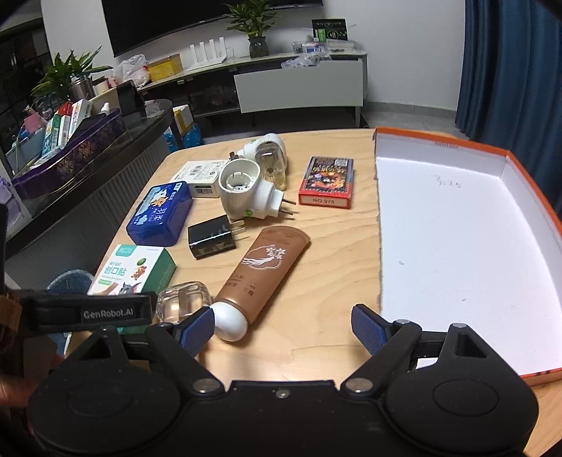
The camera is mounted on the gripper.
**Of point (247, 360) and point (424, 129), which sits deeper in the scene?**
point (424, 129)

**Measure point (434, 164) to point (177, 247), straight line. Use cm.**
36.2 centimetres

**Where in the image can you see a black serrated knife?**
I don't see the black serrated knife anywhere in the frame.

